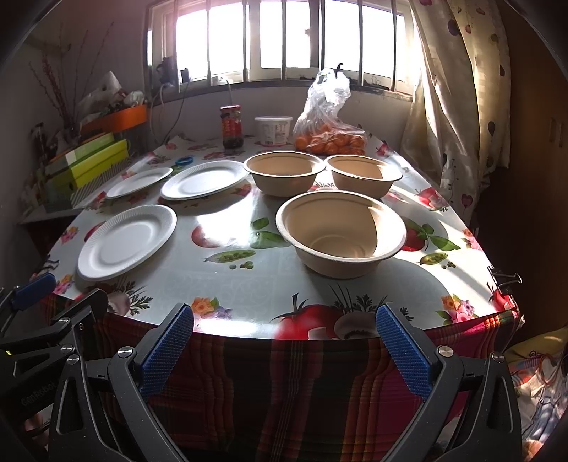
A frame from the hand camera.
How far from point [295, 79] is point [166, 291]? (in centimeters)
79.2 centimeters
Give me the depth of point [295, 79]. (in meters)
0.636 meters
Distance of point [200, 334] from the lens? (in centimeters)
15.8 centimeters
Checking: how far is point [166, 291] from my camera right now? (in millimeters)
196 millimeters
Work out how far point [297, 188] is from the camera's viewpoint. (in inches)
12.4 inches
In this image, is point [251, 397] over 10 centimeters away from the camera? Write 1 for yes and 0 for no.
1
